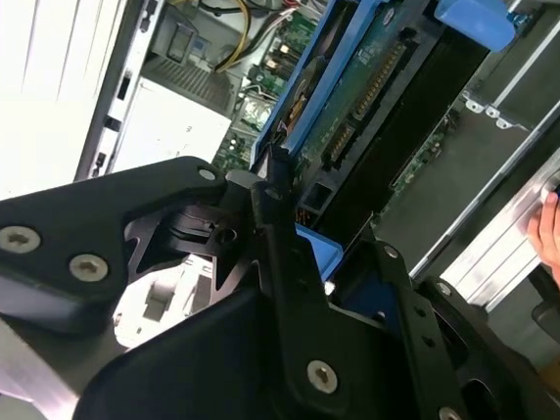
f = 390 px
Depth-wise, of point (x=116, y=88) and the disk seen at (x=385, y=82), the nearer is the disk seen at (x=385, y=82).
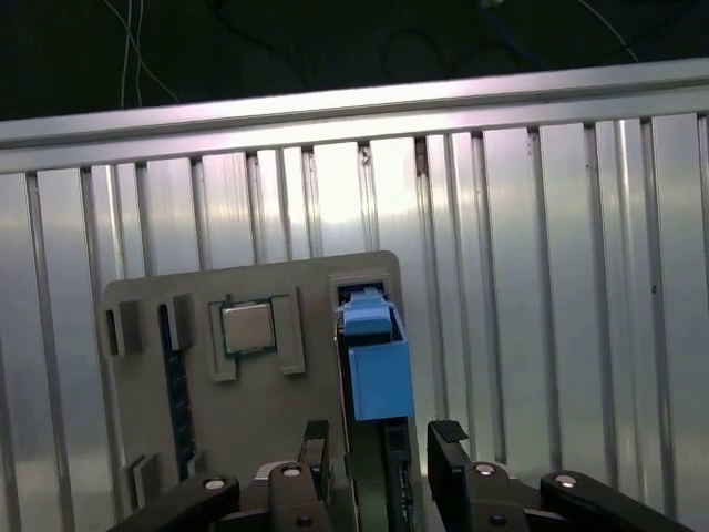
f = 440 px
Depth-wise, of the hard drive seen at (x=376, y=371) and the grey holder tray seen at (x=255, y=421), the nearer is the hard drive.
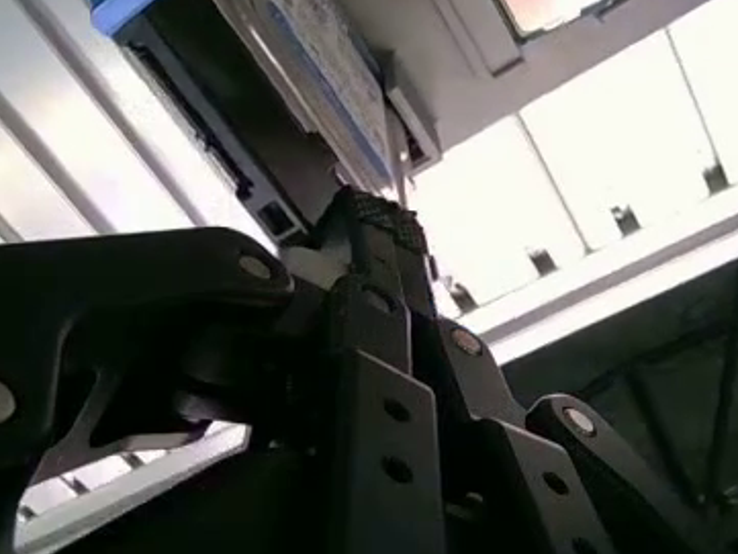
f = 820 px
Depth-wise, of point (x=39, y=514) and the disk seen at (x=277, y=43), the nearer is the disk seen at (x=277, y=43).
